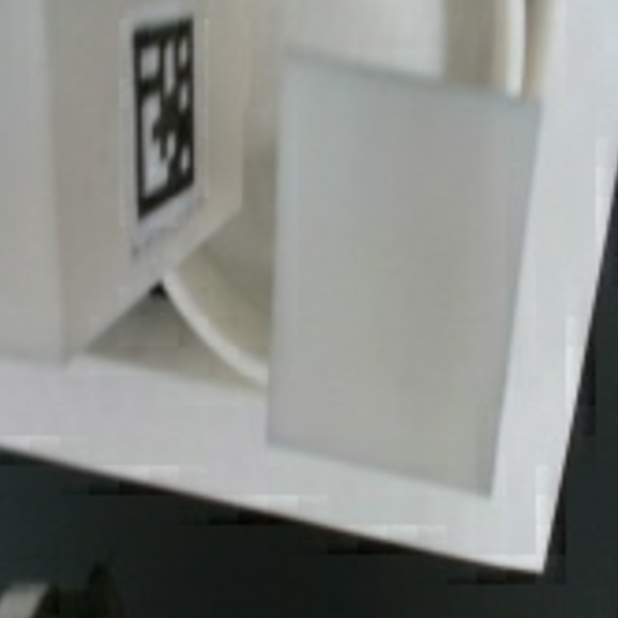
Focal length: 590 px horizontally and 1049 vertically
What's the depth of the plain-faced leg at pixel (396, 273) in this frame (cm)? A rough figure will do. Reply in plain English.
Relative to the camera, the plain-faced leg at pixel (396, 273) sits at a depth of 8 cm.

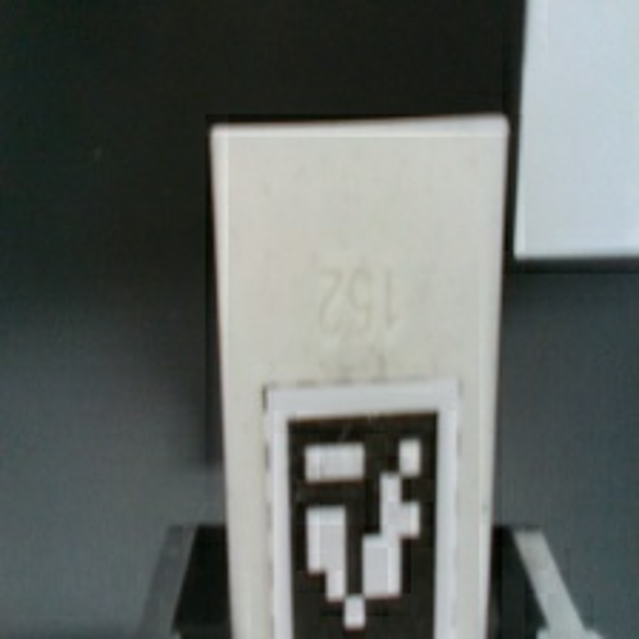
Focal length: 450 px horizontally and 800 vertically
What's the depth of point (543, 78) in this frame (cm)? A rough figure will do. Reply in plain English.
Relative to the camera, point (543, 78) sits at a depth of 9 cm.

